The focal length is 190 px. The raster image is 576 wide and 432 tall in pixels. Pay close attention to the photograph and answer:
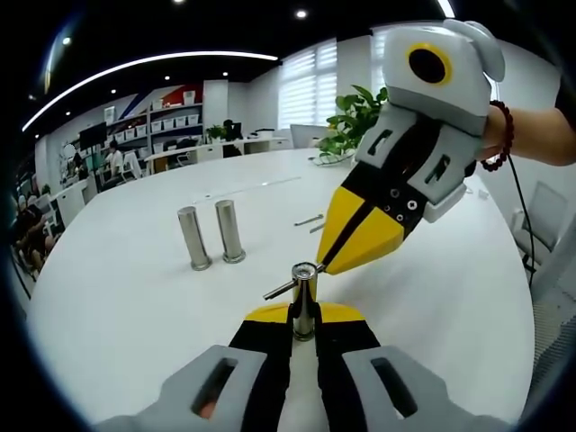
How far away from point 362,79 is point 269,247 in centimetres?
306.1

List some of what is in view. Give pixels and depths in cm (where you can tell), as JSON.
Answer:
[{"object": "short metal pin", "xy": [305, 301], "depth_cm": 10.1}, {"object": "thin cotter pin", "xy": [281, 288]}]

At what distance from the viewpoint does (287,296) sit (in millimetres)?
156

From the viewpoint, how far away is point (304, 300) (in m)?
0.10

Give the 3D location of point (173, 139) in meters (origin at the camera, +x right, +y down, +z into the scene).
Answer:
(-3.290, -2.088, 3.862)

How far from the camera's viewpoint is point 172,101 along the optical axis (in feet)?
11.49

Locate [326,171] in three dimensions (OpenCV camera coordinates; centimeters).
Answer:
(8.9, -15.5, 60.4)

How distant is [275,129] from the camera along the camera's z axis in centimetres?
436.4

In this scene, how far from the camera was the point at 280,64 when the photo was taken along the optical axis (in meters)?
3.56

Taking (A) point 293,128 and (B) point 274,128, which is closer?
(A) point 293,128

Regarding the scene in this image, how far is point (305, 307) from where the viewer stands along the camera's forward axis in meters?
0.10

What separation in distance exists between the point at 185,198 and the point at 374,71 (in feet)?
9.70

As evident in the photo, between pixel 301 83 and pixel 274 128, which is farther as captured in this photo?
pixel 274 128

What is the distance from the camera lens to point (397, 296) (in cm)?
14.9

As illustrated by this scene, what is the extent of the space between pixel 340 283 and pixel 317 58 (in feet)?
13.50

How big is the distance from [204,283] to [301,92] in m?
4.18

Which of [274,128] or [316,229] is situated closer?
[316,229]

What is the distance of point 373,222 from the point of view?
0.310ft
